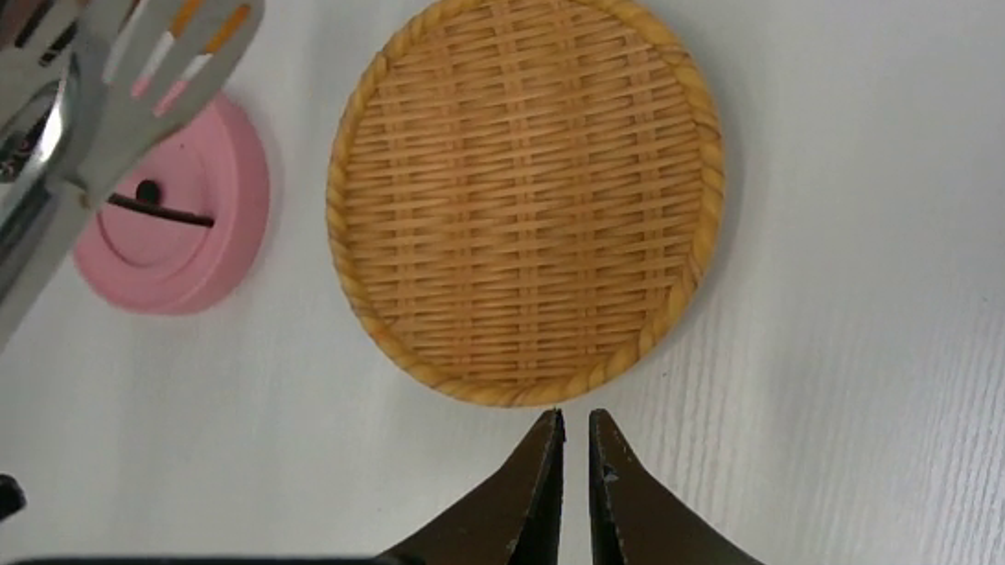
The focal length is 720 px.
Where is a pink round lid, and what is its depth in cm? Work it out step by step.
Pixel: (150, 262)
Edges: (115, 304), (261, 145)
Apparent size = sqrt((261 - 115)^2 + (304 - 145)^2) = 216 px
True size: about 11.4 cm
Depth = focal length * true size / apparent size = 720 * 11.4 / 216 = 38.0 cm
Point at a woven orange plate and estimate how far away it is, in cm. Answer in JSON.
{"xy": [525, 183], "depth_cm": 30.6}
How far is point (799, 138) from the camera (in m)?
0.279
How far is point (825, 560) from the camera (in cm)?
27.5
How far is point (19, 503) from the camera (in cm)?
21.4
